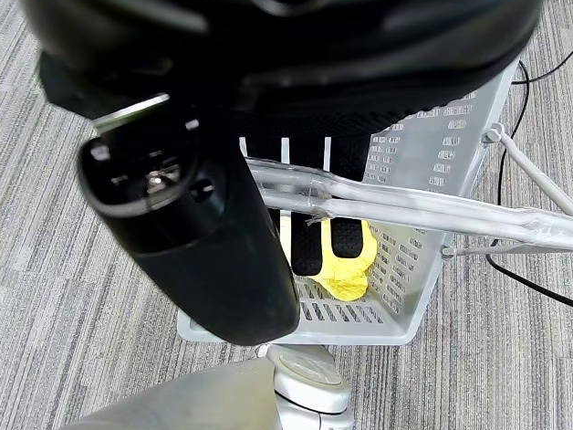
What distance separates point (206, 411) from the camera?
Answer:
Roughly 20.5 centimeters.
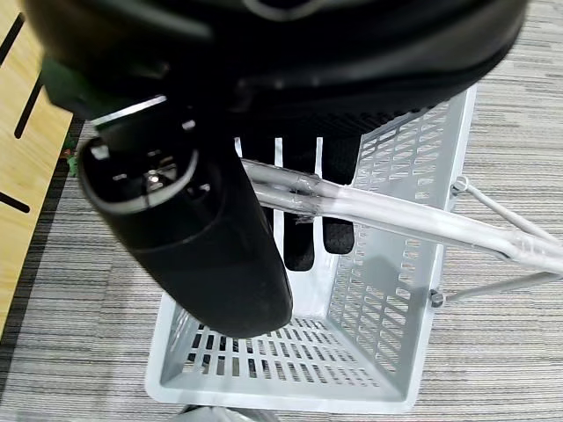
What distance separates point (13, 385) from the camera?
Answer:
Roughly 53.3 centimeters.
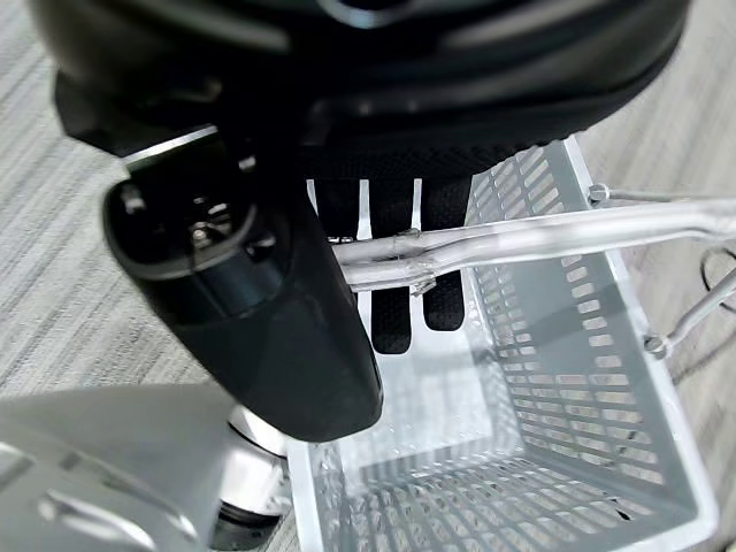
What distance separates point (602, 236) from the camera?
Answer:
Roughly 10.3 centimeters.
